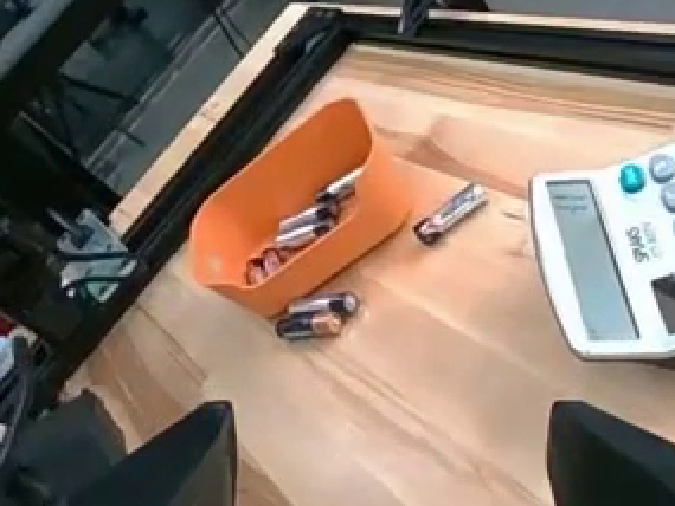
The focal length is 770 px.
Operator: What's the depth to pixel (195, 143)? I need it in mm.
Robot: 822 millimeters.
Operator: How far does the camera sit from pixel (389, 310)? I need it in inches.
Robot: 19 inches.
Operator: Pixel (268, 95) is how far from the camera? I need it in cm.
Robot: 74 centimeters.
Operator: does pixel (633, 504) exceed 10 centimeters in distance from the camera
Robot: No.
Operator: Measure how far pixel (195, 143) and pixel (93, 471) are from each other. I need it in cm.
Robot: 49 centimeters.
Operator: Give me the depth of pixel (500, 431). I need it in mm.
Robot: 374 millimeters.
